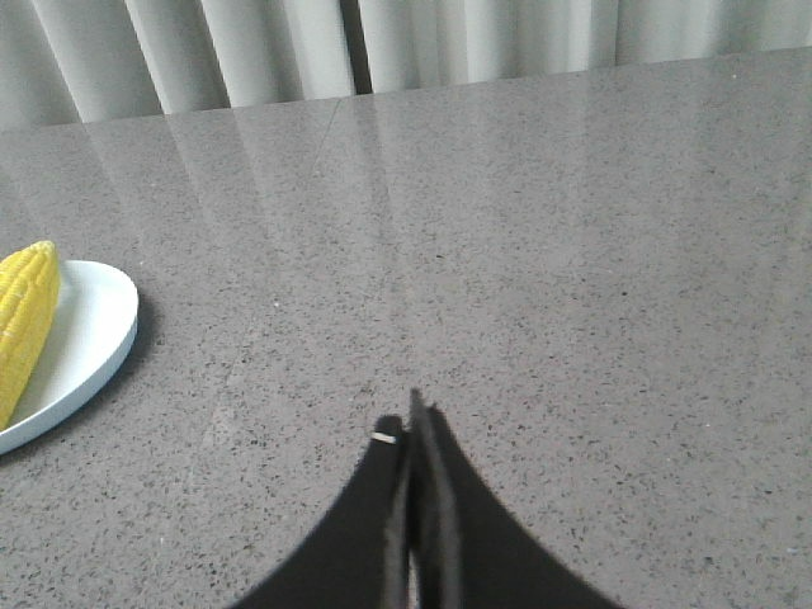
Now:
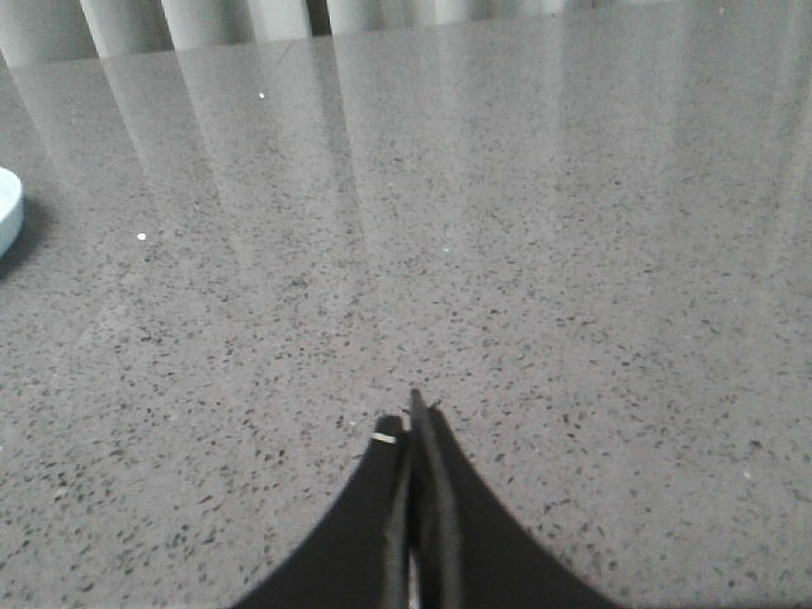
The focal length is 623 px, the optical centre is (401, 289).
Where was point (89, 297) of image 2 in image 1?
[203, 398]
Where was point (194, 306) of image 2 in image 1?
[287, 411]
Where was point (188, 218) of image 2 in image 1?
[271, 317]
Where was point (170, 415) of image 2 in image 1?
[282, 515]
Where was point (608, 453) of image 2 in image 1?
[603, 563]
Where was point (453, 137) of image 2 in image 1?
[486, 232]
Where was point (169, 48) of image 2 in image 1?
[226, 106]
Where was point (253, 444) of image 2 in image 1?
hidden
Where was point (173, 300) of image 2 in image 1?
[269, 404]
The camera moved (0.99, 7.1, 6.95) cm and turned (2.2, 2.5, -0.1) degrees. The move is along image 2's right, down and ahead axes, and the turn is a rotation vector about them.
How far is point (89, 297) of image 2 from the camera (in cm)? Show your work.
Same point in image 1: (203, 398)
Lens distortion: small
Corrected for the turn = (203, 398) rotated by (-2.2, -2.5, 0.1) degrees = (171, 424)
Disparity in y = 424 − 297 = 127 px
Pixels from centre = 424 − 289 = 135 px
Depth = (focal length × move down − pixels from centre × move ahead) ÷ disparity = (623 × 7.1 − 135 × 6.95) ÷ 127 = (4423.3 − 938.25) ÷ 127 = 3485.05 ÷ 127 = 27.4 cm
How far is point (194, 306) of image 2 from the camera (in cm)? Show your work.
Same point in image 1: (287, 411)
Lens distortion: small
Corrected for the turn = (287, 411) rotated by (-2.2, -2.5, 0.1) degrees = (257, 437)
Disparity in y = 437 − 306 = 131 px
Pixels from centre = 437 − 289 = 148 px
Depth = (focal length × move down − pixels from centre × move ahead) ÷ disparity = (623 × 7.1 − 148 × 6.95) ÷ 131 = (4423.3 − 1028.6) ÷ 131 = 3394.7 ÷ 131 = 25.9 cm
